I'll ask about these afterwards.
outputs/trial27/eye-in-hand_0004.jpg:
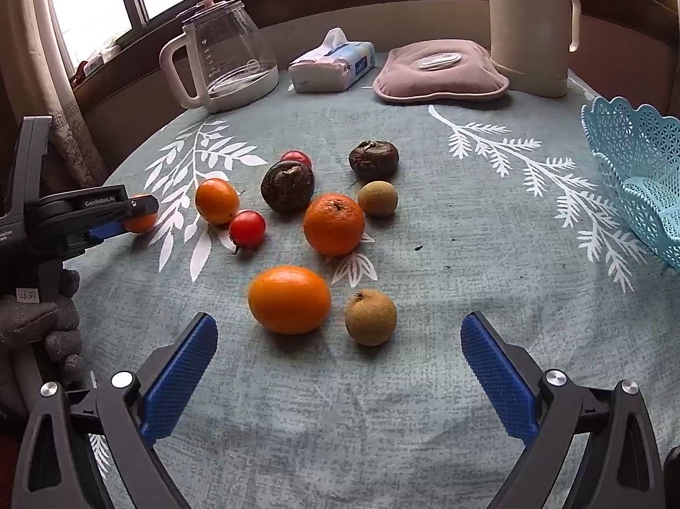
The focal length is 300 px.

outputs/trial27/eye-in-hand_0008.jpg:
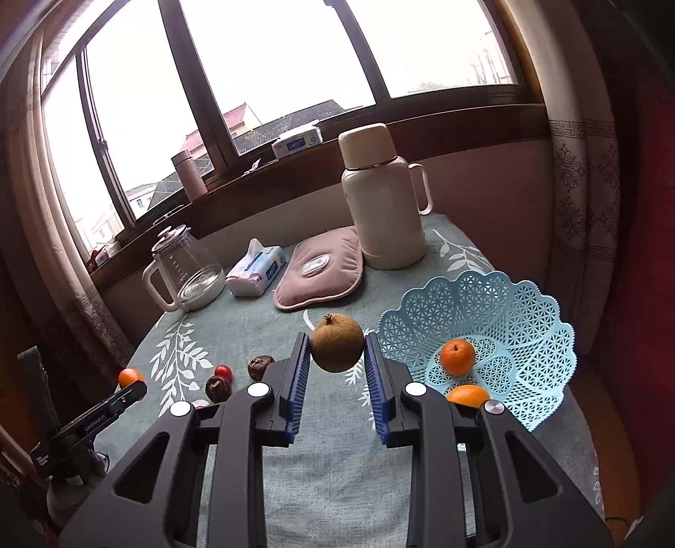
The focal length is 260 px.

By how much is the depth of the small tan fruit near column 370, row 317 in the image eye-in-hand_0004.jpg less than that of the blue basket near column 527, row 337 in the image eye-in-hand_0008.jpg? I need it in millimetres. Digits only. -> 87
